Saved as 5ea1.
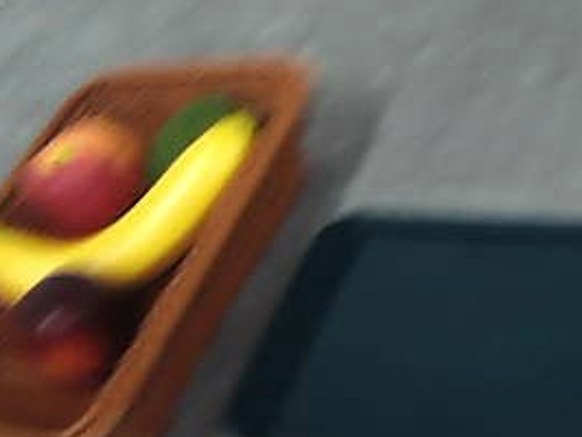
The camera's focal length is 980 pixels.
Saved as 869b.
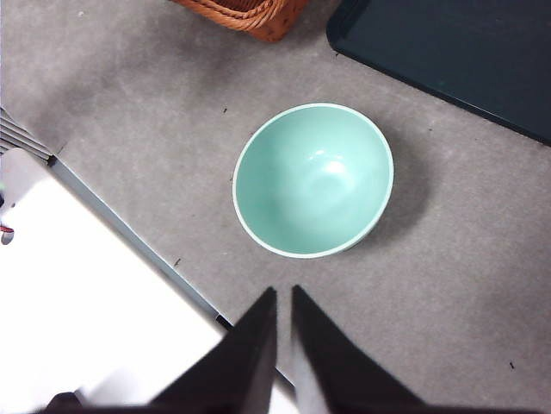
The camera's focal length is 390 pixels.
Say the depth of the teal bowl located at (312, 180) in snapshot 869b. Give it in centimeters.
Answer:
I'd estimate 33.8cm.
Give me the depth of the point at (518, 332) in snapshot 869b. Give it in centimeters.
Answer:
25.8cm.
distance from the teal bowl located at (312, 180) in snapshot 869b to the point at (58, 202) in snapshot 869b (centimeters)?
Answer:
It's about 28.7cm.
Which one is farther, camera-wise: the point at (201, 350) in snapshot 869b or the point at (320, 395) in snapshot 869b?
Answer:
The point at (201, 350) in snapshot 869b, it's more distant.
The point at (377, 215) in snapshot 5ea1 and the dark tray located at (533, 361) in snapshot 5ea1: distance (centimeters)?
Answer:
Looks like 14.9cm.
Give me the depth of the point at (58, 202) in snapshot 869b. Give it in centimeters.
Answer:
The depth is 42.9cm.
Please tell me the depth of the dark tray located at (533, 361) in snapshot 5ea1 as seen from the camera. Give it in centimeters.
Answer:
It's 45.1cm away.
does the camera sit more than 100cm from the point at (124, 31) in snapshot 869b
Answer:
nope
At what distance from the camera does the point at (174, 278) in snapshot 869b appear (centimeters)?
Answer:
Depth: 35.9cm.
